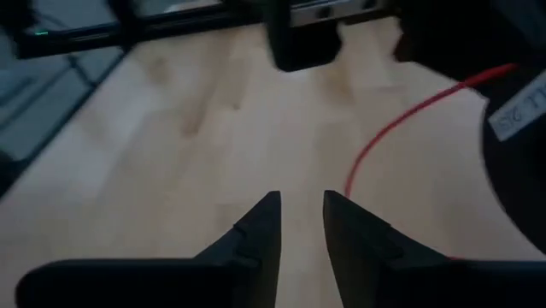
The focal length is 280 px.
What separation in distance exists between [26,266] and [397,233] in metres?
0.30

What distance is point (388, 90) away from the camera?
0.30m

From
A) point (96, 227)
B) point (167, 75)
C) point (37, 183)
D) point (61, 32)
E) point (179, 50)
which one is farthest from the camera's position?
point (61, 32)

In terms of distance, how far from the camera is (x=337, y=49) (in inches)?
5.64

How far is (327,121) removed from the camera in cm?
28.6

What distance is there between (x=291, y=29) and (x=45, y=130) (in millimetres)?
402

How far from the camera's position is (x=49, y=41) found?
0.56 metres

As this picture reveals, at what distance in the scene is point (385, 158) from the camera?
0.24 m

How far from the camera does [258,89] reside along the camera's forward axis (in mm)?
347

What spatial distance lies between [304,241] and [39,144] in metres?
0.36

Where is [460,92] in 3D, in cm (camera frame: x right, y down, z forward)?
(19.1, -6.2, 27.8)

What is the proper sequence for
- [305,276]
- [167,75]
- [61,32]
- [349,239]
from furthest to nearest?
[61,32]
[167,75]
[305,276]
[349,239]

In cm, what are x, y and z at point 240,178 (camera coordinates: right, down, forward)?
(-3.0, 2.2, 25.4)

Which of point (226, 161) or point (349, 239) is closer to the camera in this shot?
point (349, 239)

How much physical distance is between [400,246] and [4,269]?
315 millimetres

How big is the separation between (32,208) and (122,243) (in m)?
0.13

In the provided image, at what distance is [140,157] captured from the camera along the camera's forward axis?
0.30 meters

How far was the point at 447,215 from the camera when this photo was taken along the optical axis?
19.6cm

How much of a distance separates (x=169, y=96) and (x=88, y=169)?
0.14 metres

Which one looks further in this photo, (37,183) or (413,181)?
(37,183)

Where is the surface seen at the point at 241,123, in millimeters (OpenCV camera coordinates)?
(-35, -33, 307)

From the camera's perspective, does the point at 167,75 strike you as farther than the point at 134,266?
Yes

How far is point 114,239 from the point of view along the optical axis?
0.23 metres
